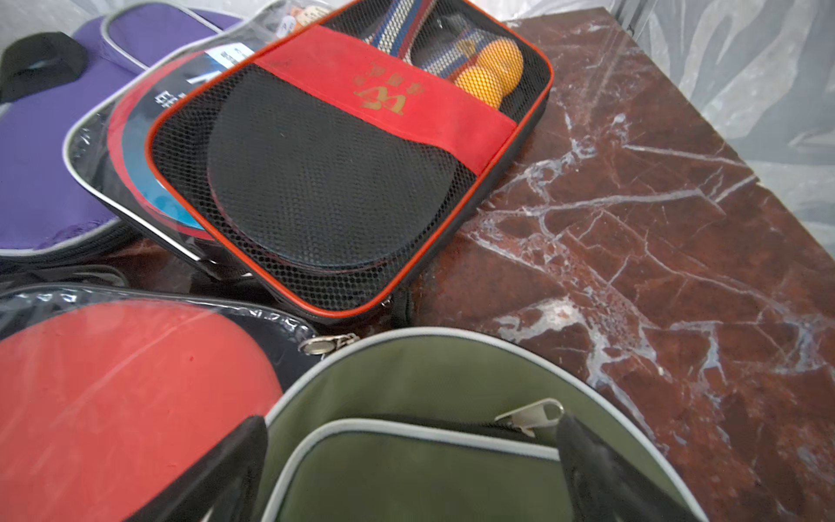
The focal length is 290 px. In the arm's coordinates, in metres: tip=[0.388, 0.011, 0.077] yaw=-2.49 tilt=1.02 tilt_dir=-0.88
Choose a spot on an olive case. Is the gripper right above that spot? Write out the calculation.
Olive case: at (407, 479)
Going straight down, the gripper lands at: (415, 435)
Offset right in the picture ~ -0.003 m
Offset up in the picture ~ -0.014 m
Picture right, in the arm's axes = (cos(yaw), sin(yaw)) = (cos(-2.49), sin(-2.49)) = (-0.795, -0.606)
Picture up, in the arm's axes = (-sin(yaw), cos(yaw)) = (0.606, -0.795)
Move = offset right * picture right + offset up * picture up = -0.003 * (-0.795, -0.606) + (-0.014) * (0.606, -0.795) = (-0.006, 0.013) m
New position = tip + move = (0.388, 0.011) + (-0.006, 0.013) = (0.382, 0.024) m
Distance to move = sqrt((-0.006)**2 + 0.013**2) = 0.014 m
Lined up (within 0.02 m)? 0.014 < 0.02, so yes
